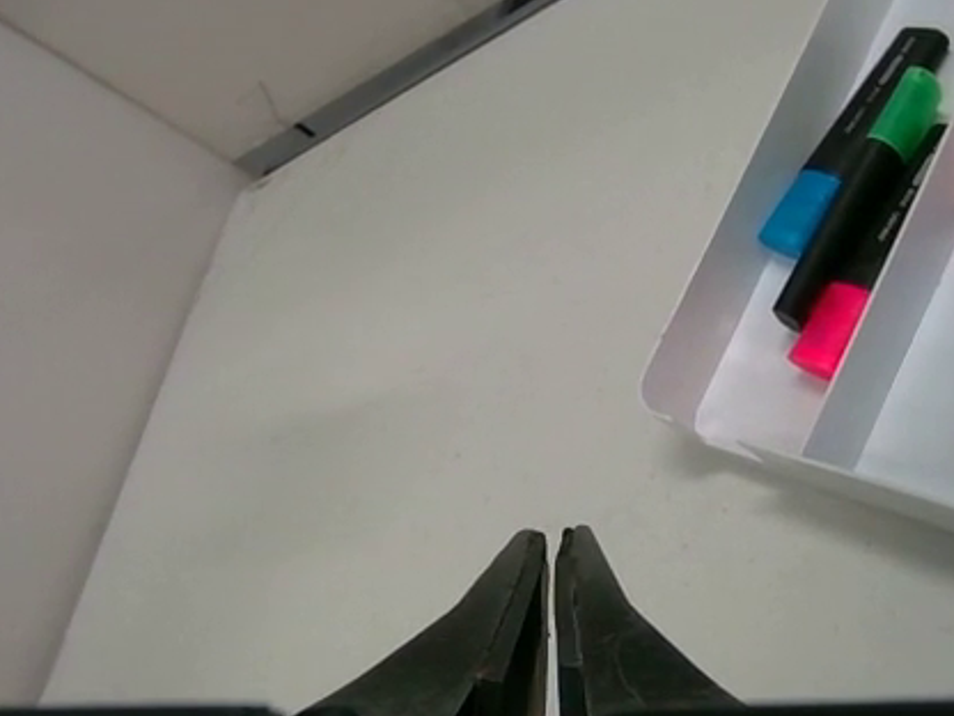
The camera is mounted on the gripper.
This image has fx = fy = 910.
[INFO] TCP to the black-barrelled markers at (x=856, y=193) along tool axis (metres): 0.19
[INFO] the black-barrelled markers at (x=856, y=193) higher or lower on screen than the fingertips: higher
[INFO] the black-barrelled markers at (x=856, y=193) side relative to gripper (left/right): right
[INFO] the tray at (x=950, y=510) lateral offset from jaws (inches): 4 to the right
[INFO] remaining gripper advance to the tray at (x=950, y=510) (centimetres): 7
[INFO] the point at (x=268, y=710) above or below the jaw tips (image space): below
